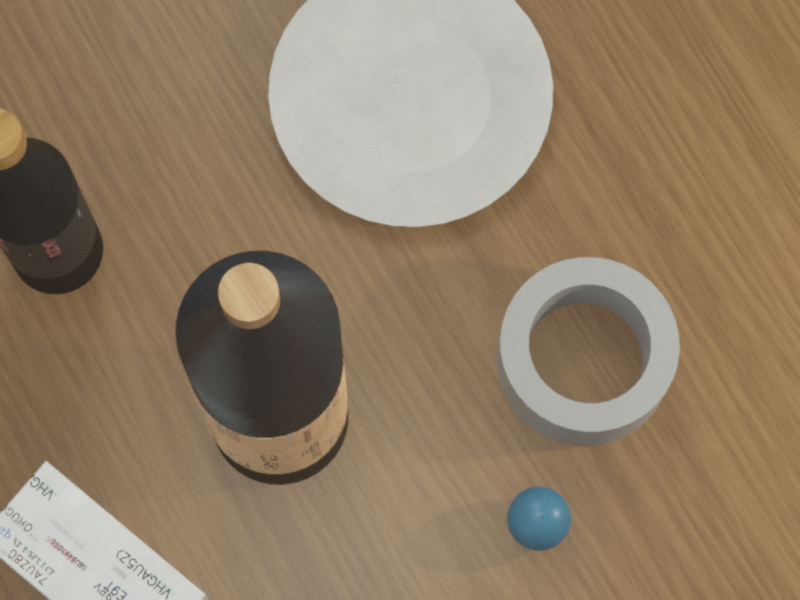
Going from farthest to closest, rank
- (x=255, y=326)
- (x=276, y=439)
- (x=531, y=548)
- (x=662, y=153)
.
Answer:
(x=662, y=153) > (x=531, y=548) > (x=276, y=439) > (x=255, y=326)

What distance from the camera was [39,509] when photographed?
4.233ft

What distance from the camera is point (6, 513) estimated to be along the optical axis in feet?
4.231

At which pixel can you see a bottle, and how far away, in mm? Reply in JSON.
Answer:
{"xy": [266, 364], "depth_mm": 1118}

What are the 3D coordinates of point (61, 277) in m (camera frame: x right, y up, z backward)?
(-0.213, 0.014, -1.365)

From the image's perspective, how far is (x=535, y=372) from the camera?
1339 mm

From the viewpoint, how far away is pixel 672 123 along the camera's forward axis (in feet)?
4.696

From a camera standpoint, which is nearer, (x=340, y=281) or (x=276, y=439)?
(x=276, y=439)

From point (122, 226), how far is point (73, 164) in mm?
54

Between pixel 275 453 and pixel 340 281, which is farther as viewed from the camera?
pixel 340 281

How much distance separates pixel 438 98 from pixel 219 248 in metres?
0.175

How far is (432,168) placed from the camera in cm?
141.9

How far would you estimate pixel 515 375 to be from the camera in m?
1.339

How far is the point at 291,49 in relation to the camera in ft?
4.686

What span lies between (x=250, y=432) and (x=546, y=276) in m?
0.246

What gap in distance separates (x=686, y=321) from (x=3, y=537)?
1.484ft

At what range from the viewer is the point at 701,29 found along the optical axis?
144.8 cm

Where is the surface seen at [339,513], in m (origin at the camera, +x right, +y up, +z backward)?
(-0.038, -0.134, -1.365)
